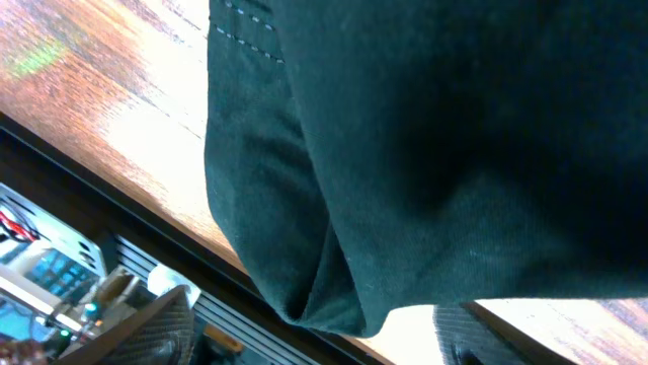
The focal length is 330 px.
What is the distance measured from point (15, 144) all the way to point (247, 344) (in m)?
0.167

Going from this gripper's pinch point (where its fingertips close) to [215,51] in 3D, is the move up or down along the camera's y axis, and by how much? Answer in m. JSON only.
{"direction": "up", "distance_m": 0.067}

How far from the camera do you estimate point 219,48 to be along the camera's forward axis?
0.080 metres

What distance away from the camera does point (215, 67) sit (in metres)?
0.084

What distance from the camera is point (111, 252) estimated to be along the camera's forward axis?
0.573 ft

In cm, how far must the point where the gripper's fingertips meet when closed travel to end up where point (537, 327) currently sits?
7.4

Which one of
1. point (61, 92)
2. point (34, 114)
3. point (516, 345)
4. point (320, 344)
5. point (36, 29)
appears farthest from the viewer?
point (320, 344)

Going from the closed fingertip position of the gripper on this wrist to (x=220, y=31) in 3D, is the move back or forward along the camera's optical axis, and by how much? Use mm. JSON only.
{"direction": "back", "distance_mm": 18}

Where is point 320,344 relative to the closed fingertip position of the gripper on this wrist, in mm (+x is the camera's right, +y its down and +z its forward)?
(0, 57, 90)

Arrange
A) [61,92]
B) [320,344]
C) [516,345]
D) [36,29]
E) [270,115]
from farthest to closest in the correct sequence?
[320,344], [61,92], [36,29], [270,115], [516,345]

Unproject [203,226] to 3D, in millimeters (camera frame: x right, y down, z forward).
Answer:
(-57, 22, 160)

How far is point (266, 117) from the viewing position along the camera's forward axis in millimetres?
83

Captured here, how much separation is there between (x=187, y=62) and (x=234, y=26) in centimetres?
2.3

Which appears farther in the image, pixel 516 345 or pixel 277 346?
pixel 277 346

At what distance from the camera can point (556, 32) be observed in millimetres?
52

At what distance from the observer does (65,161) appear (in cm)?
16.9

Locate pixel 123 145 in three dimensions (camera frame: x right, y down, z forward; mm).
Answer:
(-82, -15, 136)

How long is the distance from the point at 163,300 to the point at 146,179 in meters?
0.088

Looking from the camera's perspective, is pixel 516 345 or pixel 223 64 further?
pixel 223 64

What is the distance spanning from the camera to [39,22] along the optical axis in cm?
10.3

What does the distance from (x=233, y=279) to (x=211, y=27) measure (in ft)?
0.451

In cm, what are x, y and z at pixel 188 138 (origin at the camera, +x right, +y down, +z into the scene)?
(-4.6, -1.5, 11.4)

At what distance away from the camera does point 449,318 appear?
87 mm

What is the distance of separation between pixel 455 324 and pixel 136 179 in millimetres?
146

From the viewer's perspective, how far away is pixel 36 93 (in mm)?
136

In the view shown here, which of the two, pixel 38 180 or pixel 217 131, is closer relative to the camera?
pixel 217 131

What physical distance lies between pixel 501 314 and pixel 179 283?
0.474 feet
